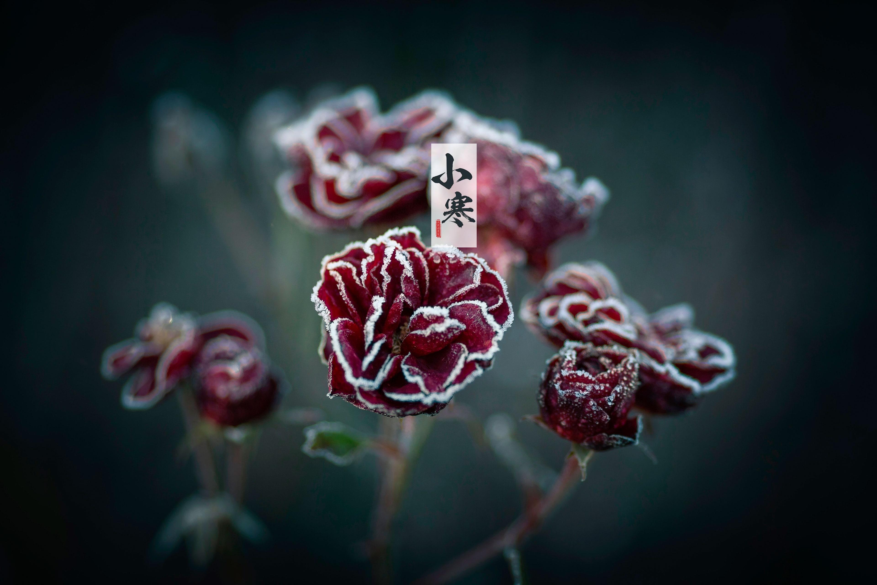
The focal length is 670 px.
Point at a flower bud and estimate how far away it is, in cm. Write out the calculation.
Pixel: (591, 395)
Endpoints: (572, 341), (609, 448)
Size in the image = √((609 - 572)² + (448 - 341)²) = 113 px
True size ≈ 2.8 cm
Depth = focal length · true size / size in the image = 670 · 2.8 / 113 = 16.6 cm
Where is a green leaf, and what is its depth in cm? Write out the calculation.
Pixel: (334, 442)
Endpoints: (305, 438), (367, 446)
Size in the image = √((367 - 305)² + (446 - 438)²) = 63 px
True size ≈ 1.7 cm
Depth = focal length · true size / size in the image = 670 · 1.7 / 63 = 18.1 cm
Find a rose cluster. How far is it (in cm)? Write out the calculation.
Pixel: (396, 170)
Endpoints: (278, 144), (599, 210)
Size in the image = √((599 - 278)² + (210 - 144)²) = 328 px
True size ≈ 9.5 cm
Depth = focal length · true size / size in the image = 670 · 9.5 / 328 = 19.4 cm
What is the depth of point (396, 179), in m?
0.187
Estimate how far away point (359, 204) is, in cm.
18.8
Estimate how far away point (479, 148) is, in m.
0.187
